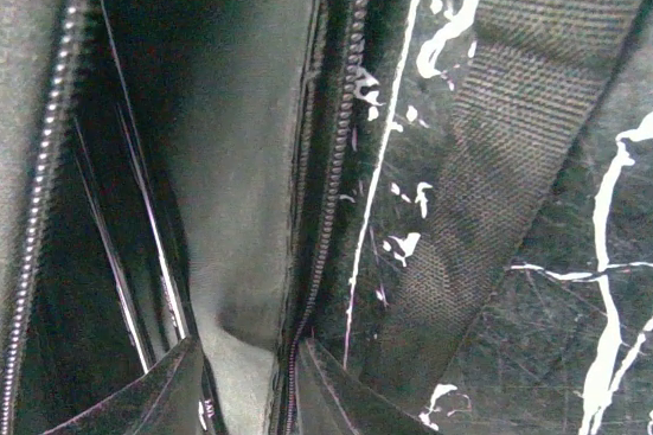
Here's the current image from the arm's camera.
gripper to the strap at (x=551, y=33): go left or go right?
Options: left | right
right

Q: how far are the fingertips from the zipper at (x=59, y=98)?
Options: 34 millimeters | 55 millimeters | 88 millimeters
88 millimeters

